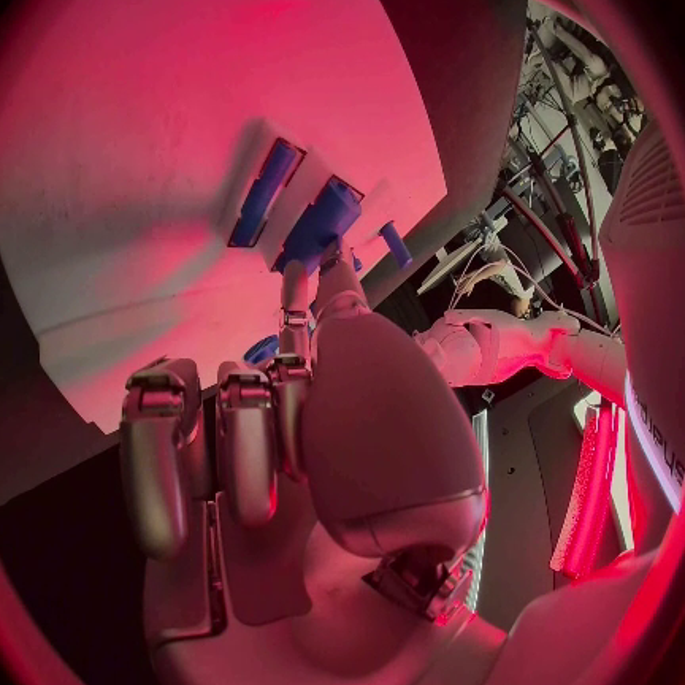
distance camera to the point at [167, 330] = 0.135 m
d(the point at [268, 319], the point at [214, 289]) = 0.111 m
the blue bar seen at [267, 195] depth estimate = 0.094 m
